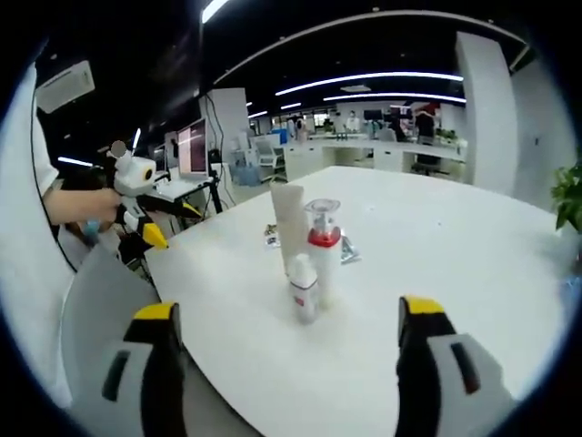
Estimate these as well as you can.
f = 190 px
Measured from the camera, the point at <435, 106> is 3487 mm away.
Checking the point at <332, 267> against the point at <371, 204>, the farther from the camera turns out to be the point at <371, 204>.
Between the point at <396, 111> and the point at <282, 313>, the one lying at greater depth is the point at <396, 111>.
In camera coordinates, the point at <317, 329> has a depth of 240 mm.
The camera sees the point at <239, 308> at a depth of 293 mm.
